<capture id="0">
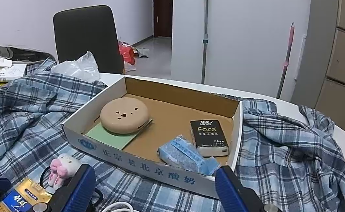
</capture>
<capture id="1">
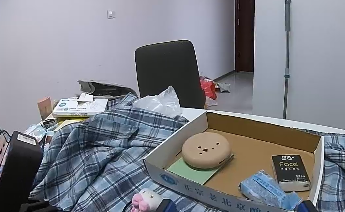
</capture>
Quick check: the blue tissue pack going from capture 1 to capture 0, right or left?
Left.

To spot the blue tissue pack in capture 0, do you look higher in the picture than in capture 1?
Yes.

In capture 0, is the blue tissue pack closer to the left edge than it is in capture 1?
Yes.

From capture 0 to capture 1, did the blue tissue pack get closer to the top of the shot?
No.

